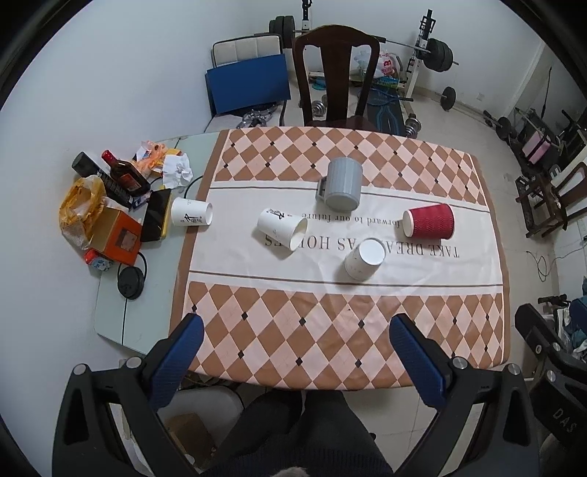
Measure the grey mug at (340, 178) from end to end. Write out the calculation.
Real size ≈ 12.6 cm
Edge pixels: (335, 211), (345, 156)
Apparent size = √((345 − 335)² + (211 − 156)²) = 56 px
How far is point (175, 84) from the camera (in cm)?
68.0
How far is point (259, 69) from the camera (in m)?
0.927
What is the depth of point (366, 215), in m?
0.508
